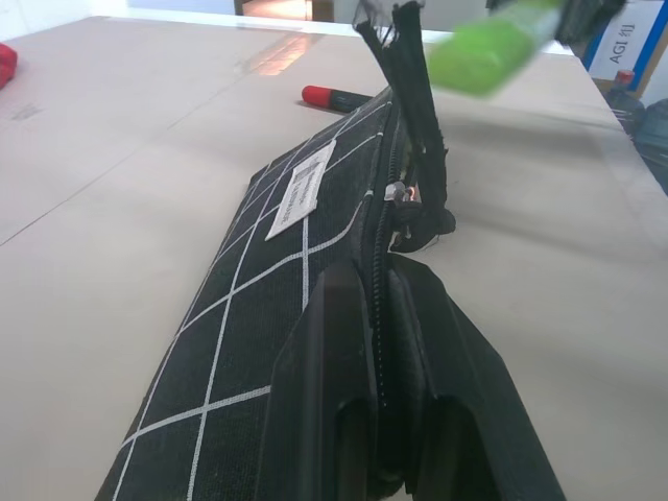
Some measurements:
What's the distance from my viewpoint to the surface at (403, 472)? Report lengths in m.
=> 0.063 meters
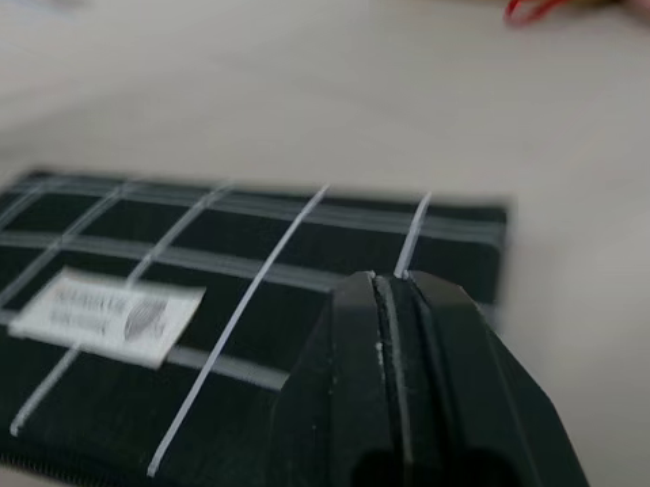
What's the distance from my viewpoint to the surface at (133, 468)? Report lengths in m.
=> 0.126 meters
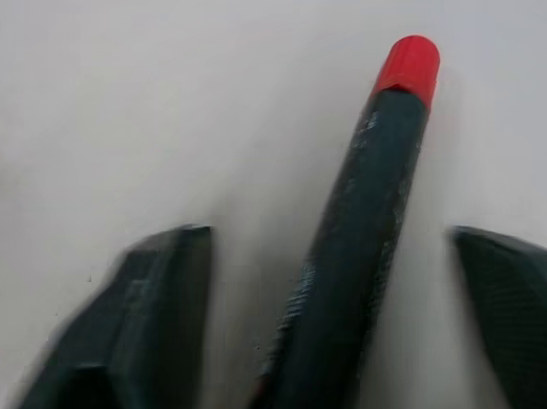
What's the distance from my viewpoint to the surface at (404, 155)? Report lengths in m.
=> 0.095 meters
